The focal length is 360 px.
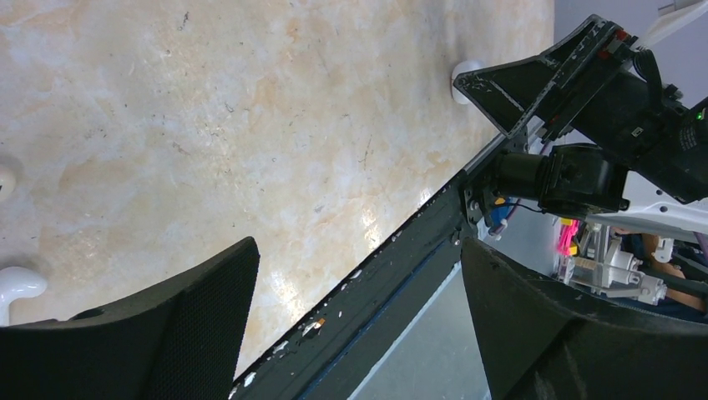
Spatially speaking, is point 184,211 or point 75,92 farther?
point 184,211

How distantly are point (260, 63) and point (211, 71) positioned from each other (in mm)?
34

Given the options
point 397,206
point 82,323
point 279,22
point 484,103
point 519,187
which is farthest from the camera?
point 519,187

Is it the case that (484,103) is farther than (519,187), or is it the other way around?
(519,187)

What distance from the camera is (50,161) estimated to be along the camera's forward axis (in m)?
0.17

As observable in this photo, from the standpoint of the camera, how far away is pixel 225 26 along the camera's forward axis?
0.21 meters

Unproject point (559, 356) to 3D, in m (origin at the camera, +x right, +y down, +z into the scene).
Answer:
(0.043, 0.034, 0.077)

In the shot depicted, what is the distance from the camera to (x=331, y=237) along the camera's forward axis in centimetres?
31.0

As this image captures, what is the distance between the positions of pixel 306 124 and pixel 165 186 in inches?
4.22

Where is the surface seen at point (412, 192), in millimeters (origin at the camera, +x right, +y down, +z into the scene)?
(56, -9, 385)

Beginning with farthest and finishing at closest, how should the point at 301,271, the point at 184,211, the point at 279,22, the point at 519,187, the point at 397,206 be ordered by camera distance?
the point at 519,187 > the point at 397,206 > the point at 301,271 > the point at 279,22 > the point at 184,211

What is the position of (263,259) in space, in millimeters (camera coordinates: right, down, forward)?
(-71, 44, 264)

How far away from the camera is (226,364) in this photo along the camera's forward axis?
11.2 cm

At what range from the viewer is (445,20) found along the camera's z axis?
0.37 meters

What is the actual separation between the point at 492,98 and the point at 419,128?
81 millimetres

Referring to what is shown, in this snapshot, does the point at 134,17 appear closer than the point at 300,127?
Yes

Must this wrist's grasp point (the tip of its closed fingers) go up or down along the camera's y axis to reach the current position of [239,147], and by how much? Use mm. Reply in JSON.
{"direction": "up", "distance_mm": 54}

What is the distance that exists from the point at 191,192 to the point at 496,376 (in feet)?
0.62

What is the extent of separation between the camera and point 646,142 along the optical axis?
0.906 ft

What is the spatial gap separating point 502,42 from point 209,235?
434 mm

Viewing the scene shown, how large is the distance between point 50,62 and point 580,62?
31.3cm

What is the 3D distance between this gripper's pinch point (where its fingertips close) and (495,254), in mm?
54

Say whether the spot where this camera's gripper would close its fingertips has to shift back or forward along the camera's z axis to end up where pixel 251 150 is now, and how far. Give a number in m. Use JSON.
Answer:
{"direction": "forward", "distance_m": 0.091}

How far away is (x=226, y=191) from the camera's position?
233mm

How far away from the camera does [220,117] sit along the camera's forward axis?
0.724 feet

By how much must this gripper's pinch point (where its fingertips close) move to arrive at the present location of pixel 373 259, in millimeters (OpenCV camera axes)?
(13, 40, 208)

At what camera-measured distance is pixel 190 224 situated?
220 millimetres
